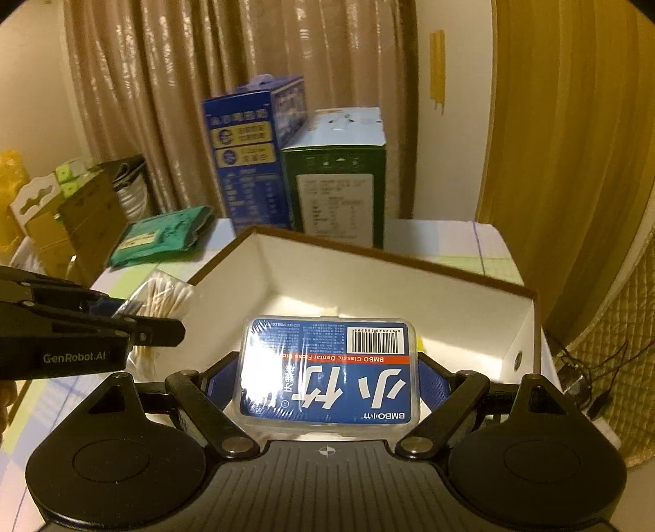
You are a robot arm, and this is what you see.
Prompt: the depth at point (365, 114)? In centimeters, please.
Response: Estimated at 46.6 centimeters.

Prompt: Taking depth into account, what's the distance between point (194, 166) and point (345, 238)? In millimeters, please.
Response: Roughly 1327 millimeters.

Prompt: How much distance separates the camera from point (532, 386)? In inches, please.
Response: Around 2.8 inches.

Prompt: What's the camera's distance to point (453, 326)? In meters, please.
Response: 0.322 meters, roughly.

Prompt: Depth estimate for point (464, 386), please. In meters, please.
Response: Approximately 0.082 meters.

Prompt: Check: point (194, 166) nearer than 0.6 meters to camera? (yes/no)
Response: No

